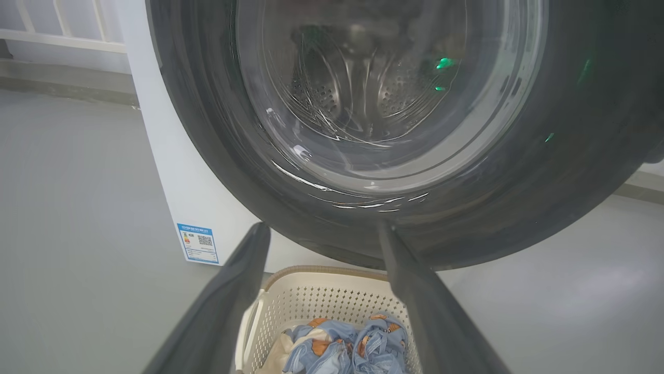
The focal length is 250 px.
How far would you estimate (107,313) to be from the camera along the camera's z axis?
1.512 ft

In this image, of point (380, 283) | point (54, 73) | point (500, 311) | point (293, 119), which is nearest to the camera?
point (293, 119)

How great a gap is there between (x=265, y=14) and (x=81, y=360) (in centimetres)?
59.4

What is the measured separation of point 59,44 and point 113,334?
1.429m

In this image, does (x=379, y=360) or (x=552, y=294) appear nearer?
(x=379, y=360)

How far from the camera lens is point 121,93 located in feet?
3.617

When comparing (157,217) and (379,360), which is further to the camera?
(157,217)

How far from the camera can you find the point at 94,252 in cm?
55.6

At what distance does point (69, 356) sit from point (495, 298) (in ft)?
2.862

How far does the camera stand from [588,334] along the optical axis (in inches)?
22.97

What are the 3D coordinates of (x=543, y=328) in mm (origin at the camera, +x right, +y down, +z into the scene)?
(498, 297, 582)

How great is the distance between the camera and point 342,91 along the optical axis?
36.1 centimetres

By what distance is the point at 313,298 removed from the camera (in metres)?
0.480

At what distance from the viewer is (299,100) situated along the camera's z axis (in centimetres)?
35.9

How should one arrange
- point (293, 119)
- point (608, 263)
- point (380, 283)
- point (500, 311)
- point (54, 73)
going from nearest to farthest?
point (293, 119)
point (380, 283)
point (500, 311)
point (608, 263)
point (54, 73)

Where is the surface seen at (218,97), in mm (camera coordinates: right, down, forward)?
(-142, -129, 316)

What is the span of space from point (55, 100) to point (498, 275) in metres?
1.887

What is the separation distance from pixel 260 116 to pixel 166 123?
137 mm

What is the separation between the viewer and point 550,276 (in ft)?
2.351

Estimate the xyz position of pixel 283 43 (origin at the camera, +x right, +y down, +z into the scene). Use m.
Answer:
(-0.061, -0.198, 0.315)

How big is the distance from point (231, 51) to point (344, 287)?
0.402 meters

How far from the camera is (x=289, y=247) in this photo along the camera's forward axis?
1.626ft
